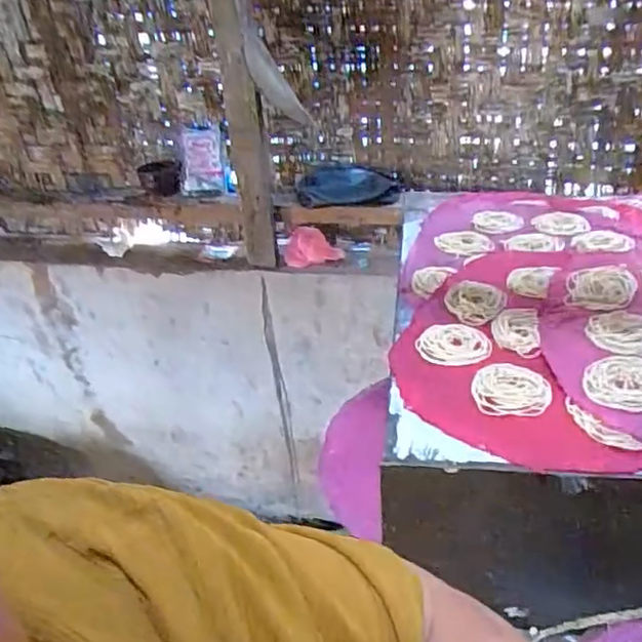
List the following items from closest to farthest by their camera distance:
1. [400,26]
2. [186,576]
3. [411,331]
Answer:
[186,576]
[411,331]
[400,26]

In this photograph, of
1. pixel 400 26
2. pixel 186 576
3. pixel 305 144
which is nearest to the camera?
pixel 186 576

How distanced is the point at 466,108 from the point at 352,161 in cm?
24.5

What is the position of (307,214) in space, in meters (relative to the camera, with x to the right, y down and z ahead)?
(-0.027, -0.211, 1.266)

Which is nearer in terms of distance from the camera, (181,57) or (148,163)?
(181,57)

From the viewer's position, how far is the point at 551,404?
1.961ft

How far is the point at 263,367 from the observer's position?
56.57 inches

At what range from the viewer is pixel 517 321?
2.333 ft

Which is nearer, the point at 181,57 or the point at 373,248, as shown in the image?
the point at 181,57

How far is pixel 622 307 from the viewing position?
2.312ft

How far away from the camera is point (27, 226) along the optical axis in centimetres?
134.2

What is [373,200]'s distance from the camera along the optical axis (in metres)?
1.227

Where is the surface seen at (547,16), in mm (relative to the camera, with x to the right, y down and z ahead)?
(401, -539, 1131)

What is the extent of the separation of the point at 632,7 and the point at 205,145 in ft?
2.665

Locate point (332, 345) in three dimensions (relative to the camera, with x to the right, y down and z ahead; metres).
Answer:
(0.026, 0.053, 1.409)

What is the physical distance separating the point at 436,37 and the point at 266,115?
0.354 meters

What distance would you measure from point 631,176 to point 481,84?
331mm

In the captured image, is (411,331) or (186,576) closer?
(186,576)

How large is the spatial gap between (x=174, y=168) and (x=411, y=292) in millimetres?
739

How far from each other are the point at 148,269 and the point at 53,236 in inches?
8.30

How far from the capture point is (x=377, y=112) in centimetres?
126.5

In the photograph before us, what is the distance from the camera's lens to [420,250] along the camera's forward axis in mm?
885

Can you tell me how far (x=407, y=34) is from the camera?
1194 mm
